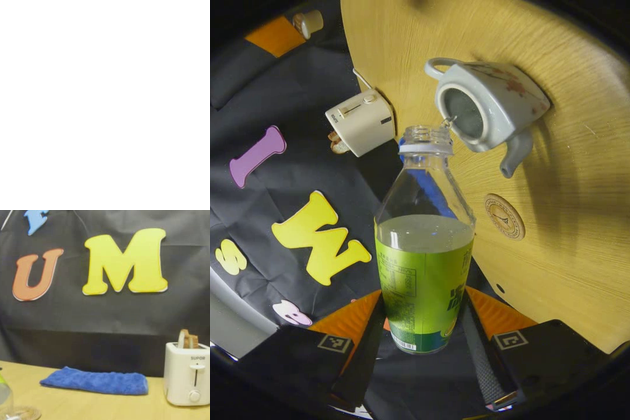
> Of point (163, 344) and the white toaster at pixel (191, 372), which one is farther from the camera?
point (163, 344)
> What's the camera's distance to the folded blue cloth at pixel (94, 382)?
59.5 centimeters
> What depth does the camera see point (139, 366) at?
70.4 centimeters
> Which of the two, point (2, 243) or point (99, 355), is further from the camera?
point (2, 243)
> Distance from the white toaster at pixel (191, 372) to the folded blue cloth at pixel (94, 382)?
31.2 centimeters
